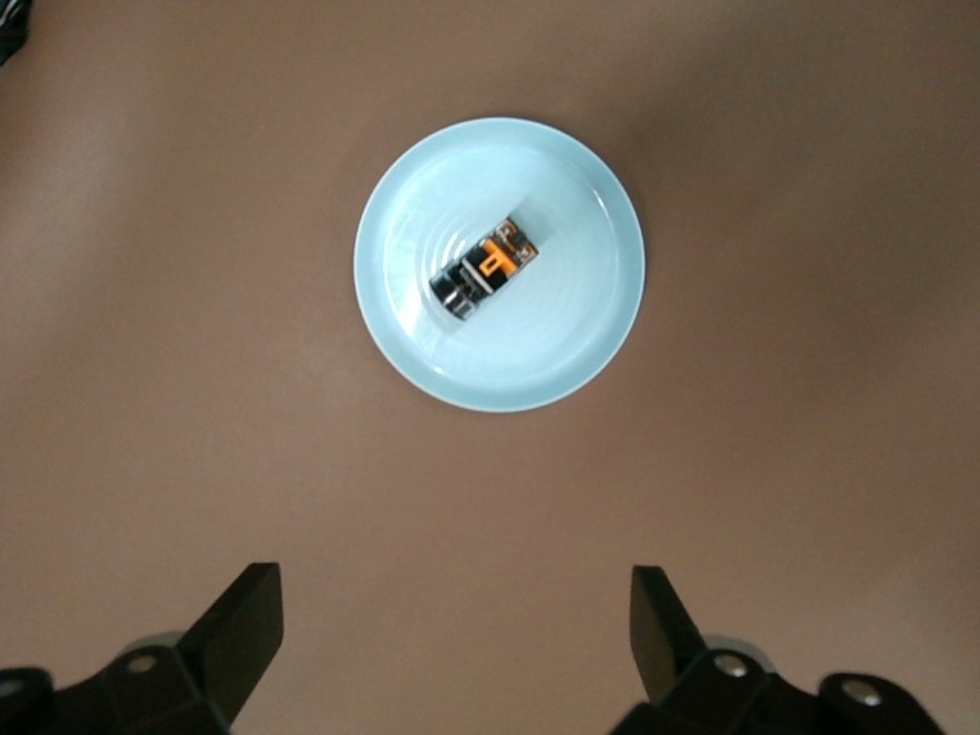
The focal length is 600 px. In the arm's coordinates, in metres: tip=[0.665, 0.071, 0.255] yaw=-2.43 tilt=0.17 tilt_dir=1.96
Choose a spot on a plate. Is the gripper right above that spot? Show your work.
Plate: pixel (539, 337)
Where the gripper would land: (499, 374)
Error right in the image ≈ 0.028 m
Error up in the image ≈ 0.025 m
Image right, in the arm's axes = (cos(yaw), sin(yaw)) = (cos(-2.43), sin(-2.43)) = (-0.757, -0.653)
Image up, in the arm's axes = (-sin(yaw), cos(yaw)) = (0.653, -0.757)
Move = error right · image right + error up · image up = 0.028 · (-0.757, -0.653) + 0.025 · (0.653, -0.757) = (-0.005, -0.037) m
Target = tip + move = (0.665, 0.071) + (-0.005, -0.037) = (0.660, 0.034) m
Length of the move = √((-0.005)² + (-0.037)²) = 0.037 m
Lined up (within 0.02 m)? 0.037 ≥ 0.02, so no
